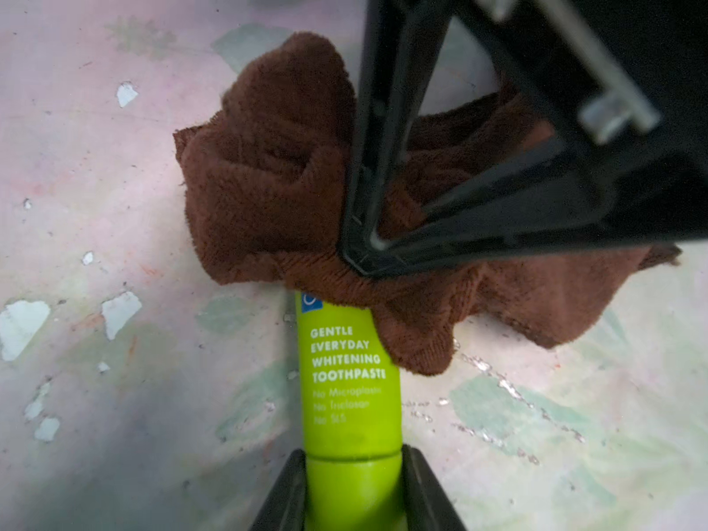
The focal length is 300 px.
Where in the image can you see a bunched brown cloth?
(271,184)

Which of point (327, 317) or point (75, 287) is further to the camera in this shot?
point (75, 287)

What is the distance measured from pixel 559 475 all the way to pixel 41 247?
0.20 m

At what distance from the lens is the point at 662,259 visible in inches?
4.21

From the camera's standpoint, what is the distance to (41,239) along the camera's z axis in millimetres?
116

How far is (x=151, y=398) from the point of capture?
0.10 meters

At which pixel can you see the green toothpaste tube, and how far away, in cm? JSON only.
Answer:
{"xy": [349, 390], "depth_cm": 8.1}

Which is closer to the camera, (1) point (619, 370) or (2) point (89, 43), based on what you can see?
(1) point (619, 370)

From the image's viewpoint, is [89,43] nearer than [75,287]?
No

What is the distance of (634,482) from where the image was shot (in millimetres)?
97

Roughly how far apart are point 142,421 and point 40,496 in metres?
0.04

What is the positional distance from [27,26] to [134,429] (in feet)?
0.59

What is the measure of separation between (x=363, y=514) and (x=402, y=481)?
1.4cm

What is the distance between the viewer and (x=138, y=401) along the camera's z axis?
0.329 feet

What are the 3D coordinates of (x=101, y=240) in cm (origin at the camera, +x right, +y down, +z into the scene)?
(-9.8, -0.9, 11.6)

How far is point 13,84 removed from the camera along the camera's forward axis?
0.14 metres

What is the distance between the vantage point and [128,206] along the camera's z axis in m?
0.12

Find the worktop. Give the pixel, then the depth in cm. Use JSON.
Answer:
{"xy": [78, 229], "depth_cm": 11.7}

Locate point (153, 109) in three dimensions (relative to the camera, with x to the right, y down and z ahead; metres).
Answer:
(-0.087, -0.064, 0.133)

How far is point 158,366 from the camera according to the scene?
10.4 cm
